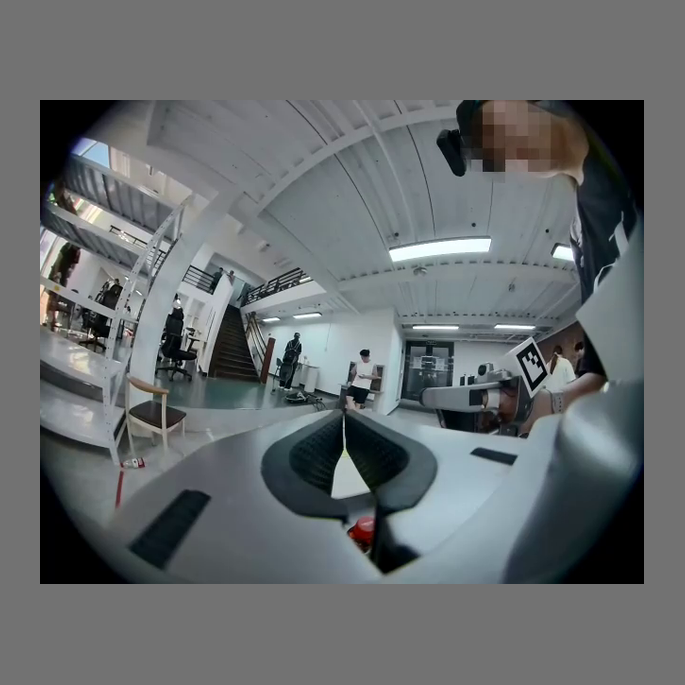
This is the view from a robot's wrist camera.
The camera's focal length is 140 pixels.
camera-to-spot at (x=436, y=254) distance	1.3 meters
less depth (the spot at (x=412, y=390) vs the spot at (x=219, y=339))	the spot at (x=219, y=339)
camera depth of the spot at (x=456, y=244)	1.1 meters
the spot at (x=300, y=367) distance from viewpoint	4.2 meters
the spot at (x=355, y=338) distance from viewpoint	3.8 meters
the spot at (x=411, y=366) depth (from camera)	5.1 meters
